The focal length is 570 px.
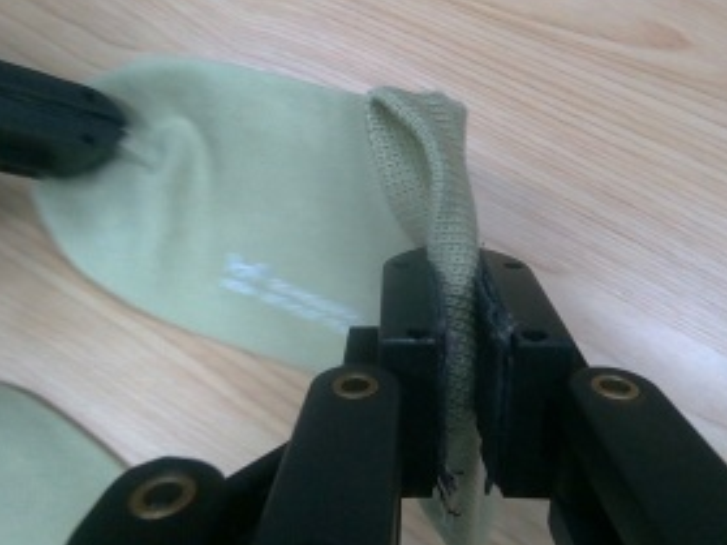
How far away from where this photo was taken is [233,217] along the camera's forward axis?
171 mm

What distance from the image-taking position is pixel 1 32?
0.654ft

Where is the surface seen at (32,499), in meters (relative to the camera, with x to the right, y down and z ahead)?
(-0.087, 0.060, 0.152)

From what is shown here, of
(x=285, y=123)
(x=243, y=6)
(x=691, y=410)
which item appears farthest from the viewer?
(x=243, y=6)

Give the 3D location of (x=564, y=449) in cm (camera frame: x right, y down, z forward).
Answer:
(2.7, 2.4, 7.4)

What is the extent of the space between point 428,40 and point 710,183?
10.1 centimetres

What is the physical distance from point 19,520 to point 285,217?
106mm

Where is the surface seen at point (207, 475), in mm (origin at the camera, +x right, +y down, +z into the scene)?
(-16, 22, 61)

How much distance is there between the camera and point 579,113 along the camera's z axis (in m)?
0.18

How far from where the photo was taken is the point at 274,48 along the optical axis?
0.628 ft

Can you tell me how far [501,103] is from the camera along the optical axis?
180 millimetres

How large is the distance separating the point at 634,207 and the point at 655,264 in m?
0.02

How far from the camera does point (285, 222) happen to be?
0.555ft

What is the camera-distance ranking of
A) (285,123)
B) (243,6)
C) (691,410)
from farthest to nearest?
(243,6) → (285,123) → (691,410)

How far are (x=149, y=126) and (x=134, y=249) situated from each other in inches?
1.53

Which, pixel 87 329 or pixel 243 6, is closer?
pixel 87 329

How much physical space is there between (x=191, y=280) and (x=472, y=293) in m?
0.10

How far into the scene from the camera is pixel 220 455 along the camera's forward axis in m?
0.15

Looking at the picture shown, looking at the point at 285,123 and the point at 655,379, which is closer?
the point at 655,379

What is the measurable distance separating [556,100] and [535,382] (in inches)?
5.19

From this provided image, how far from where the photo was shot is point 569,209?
168 mm

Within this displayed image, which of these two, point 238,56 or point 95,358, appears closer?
point 95,358

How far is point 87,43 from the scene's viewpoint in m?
0.20
